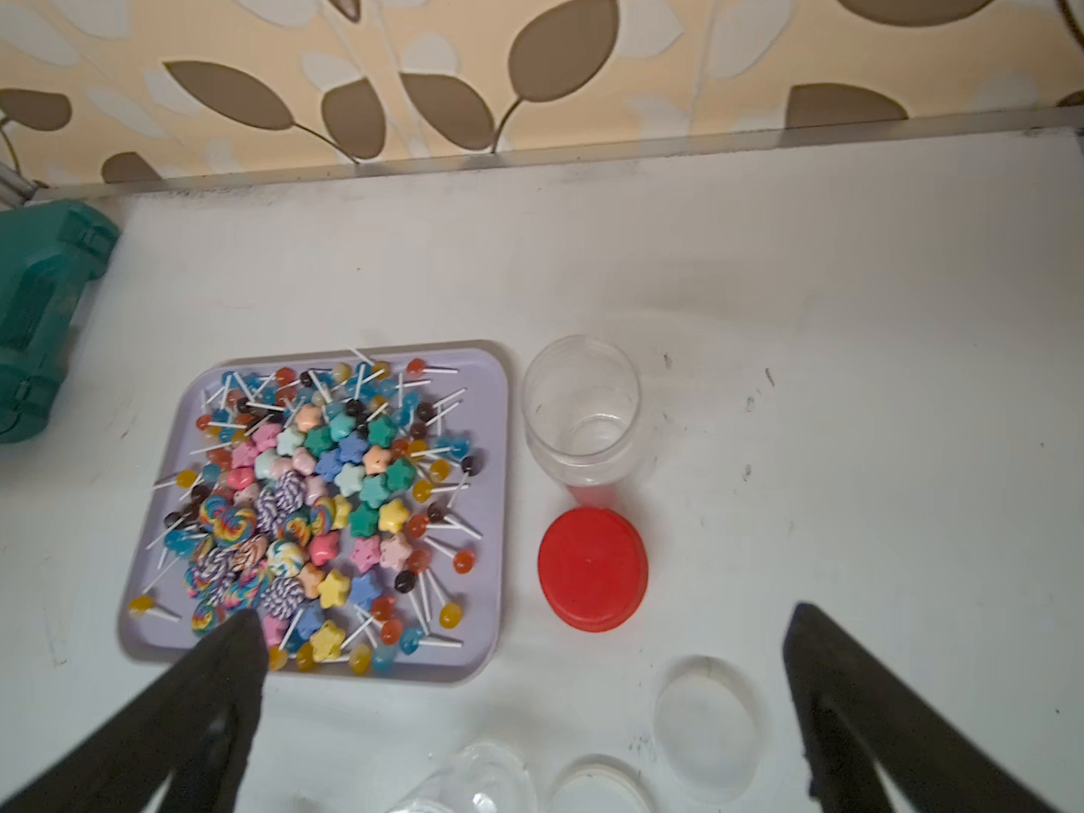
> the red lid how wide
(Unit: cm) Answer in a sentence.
The physical width of the red lid comes out to 6.7 centimeters.
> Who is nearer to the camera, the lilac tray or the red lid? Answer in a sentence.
Between the lilac tray and the red lid, the one more in the foreground is the red lid.
